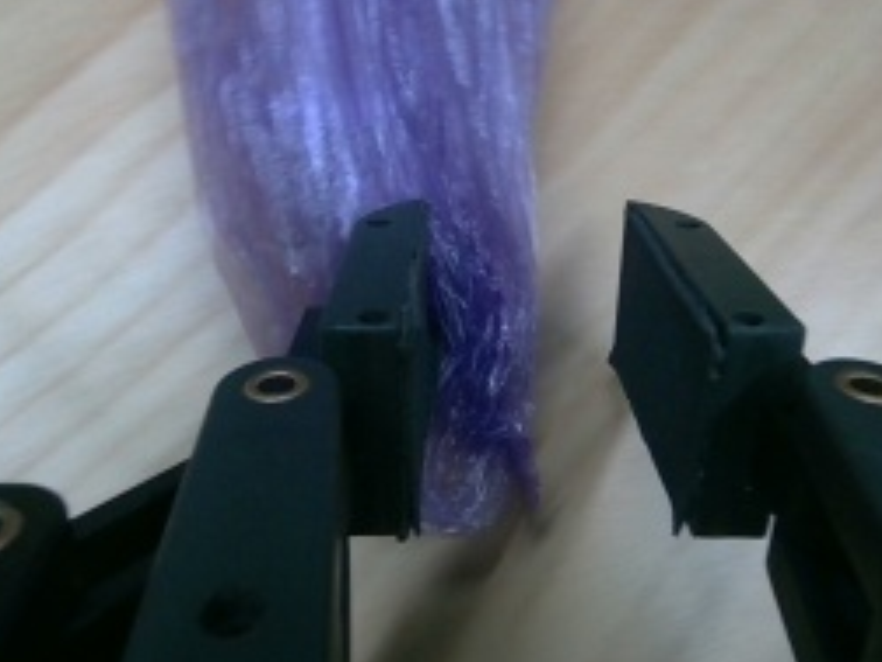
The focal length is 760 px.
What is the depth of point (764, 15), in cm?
14.3
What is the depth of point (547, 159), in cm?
12.3
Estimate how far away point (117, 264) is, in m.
0.11
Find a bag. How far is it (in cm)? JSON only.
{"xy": [372, 64], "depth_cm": 11.1}
